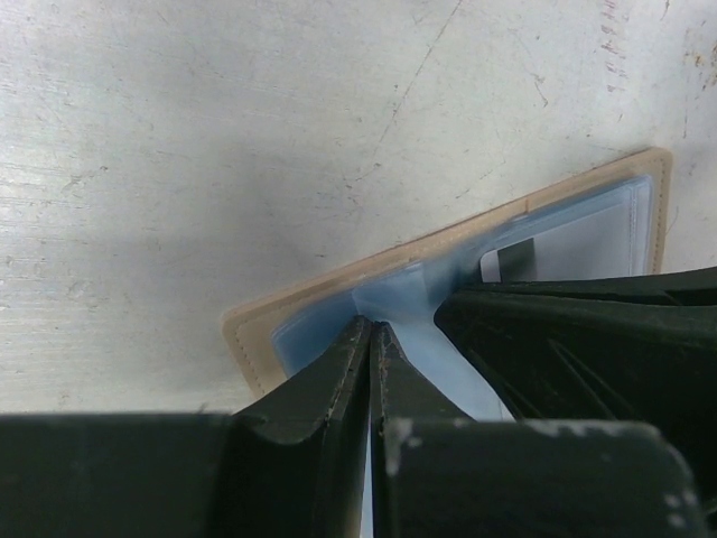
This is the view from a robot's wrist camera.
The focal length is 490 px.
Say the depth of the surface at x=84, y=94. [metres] 0.104
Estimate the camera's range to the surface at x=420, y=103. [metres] 0.128
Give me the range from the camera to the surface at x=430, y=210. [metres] 0.145
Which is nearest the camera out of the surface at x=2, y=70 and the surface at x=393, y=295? surface at x=2, y=70
